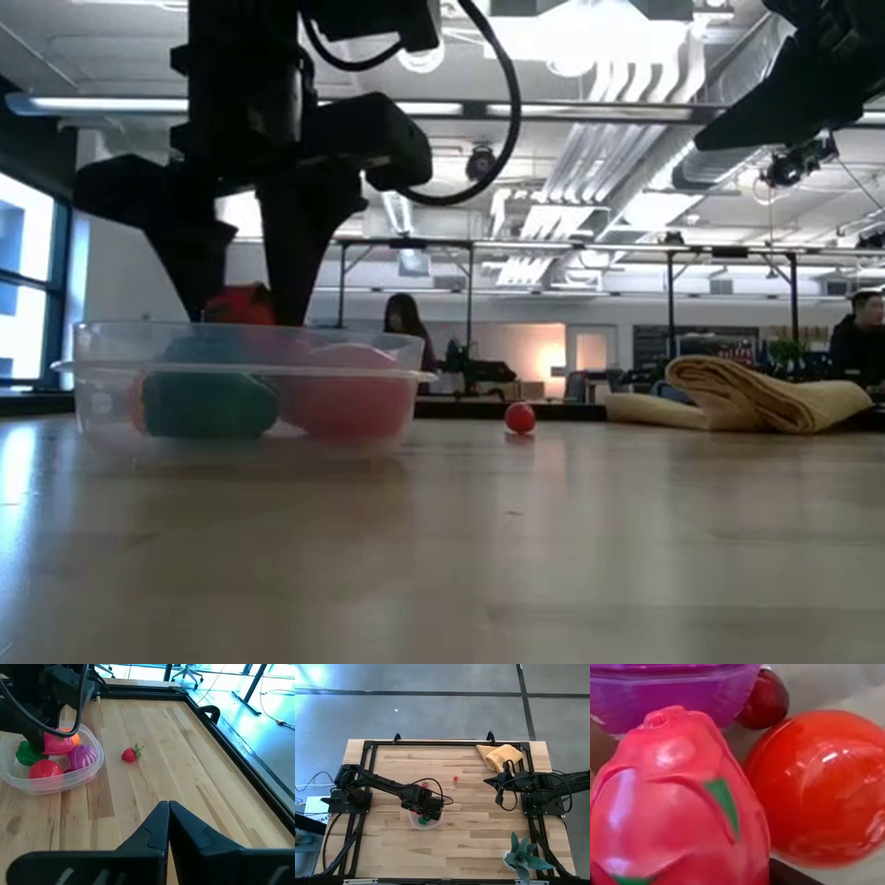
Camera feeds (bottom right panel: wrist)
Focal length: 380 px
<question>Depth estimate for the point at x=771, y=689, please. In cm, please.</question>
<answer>13cm</answer>
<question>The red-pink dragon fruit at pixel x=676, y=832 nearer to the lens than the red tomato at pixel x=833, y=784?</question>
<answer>yep</answer>
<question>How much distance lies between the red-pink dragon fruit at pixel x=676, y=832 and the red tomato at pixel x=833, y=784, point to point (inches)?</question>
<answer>2in</answer>
